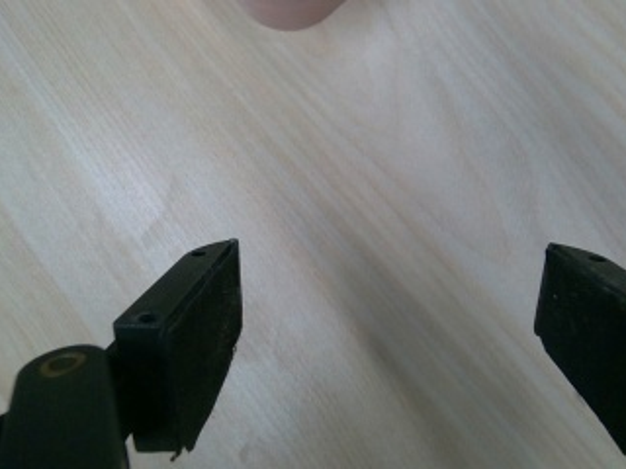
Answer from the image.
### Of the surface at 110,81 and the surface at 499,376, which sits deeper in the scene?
Seen from the camera, of the surface at 110,81 and the surface at 499,376 the further one is the surface at 110,81.

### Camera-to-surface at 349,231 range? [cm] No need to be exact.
Judging by eye, the surface at 349,231 is 15 centimetres from the camera.

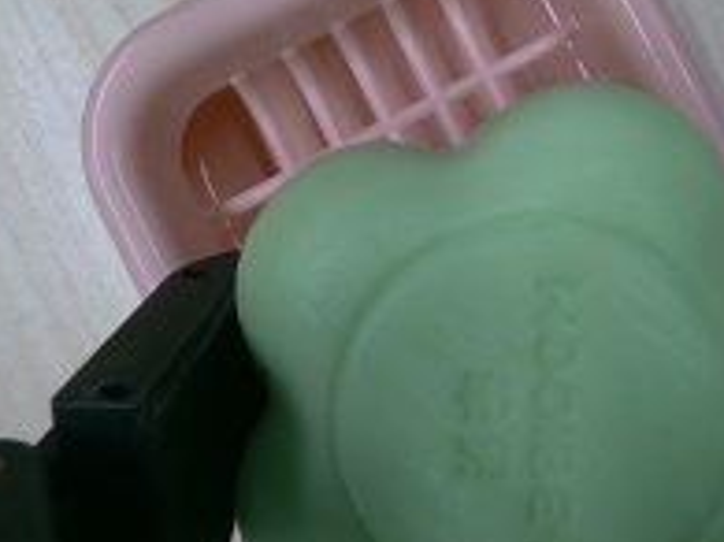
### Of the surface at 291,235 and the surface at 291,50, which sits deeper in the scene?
Seen from the camera, of the surface at 291,235 and the surface at 291,50 the further one is the surface at 291,50.

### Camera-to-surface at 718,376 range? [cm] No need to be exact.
Judging by eye, the surface at 718,376 is 6 centimetres from the camera.

